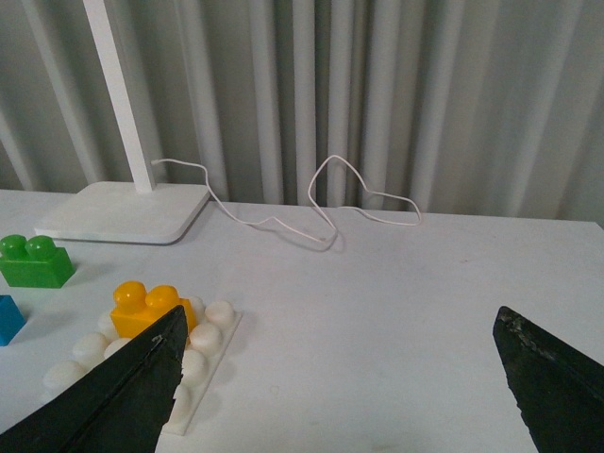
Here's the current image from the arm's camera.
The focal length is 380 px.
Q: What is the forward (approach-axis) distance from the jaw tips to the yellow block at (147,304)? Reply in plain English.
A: I'd say 15.9 centimetres.
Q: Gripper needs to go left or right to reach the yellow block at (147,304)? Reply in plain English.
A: Going by the photo, left.
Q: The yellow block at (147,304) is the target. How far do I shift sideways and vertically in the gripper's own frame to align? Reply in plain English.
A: It's 13.5 centimetres to the left and 13.6 centimetres down.
